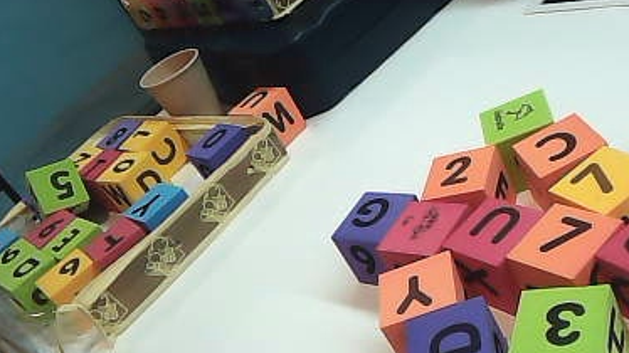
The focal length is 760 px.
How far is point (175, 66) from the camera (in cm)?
91.5
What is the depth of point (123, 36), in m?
3.133
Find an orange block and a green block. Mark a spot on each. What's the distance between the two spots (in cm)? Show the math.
Orange block: pixel (417, 288), depth ≈ 47.7 cm
Green block: pixel (570, 345), depth ≈ 39.2 cm
Offset in the image plane ≈ 7.7 cm
Depth offset = 47.7 - 39.2 = 8.5 cm
Straight-line distance = sqrt(offset in the image plane^2 + depth offset^2) = sqrt(7.7^2 + 8.5^2) = 11.5 cm
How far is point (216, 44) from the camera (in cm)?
88.5
